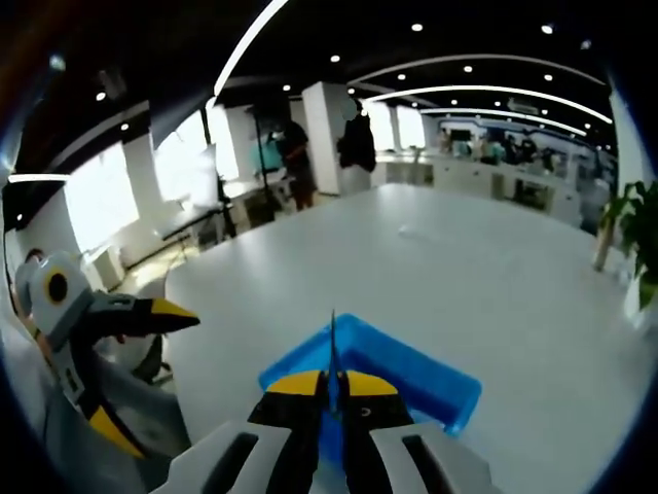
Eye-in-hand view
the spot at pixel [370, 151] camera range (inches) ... 66.0
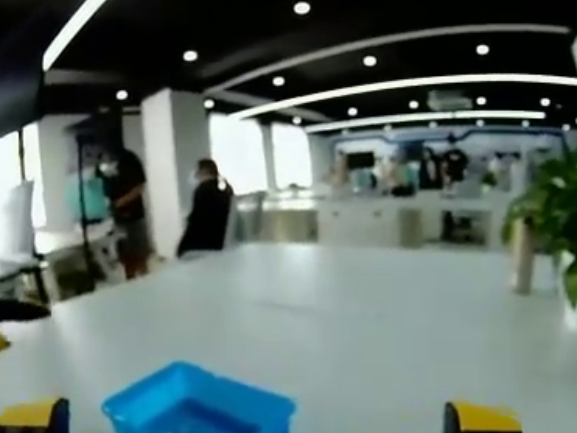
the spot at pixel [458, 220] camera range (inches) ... 155.6
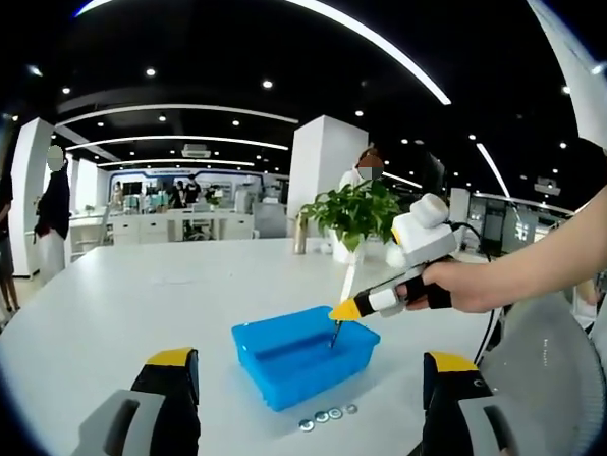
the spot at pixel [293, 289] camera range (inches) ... 21.3
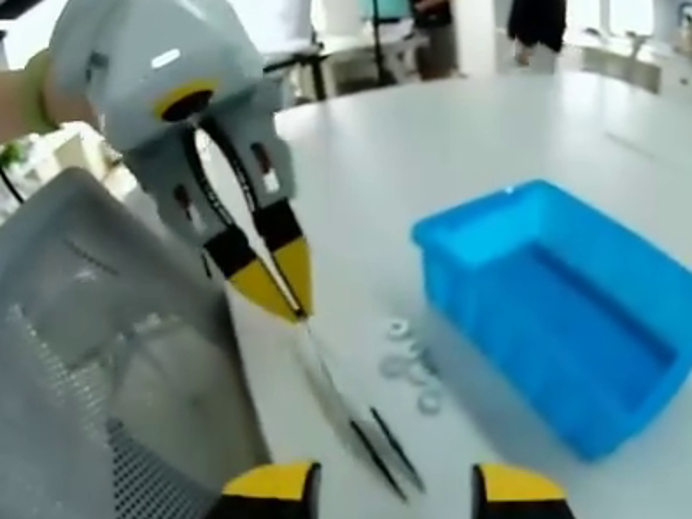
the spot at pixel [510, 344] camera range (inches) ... 6.6
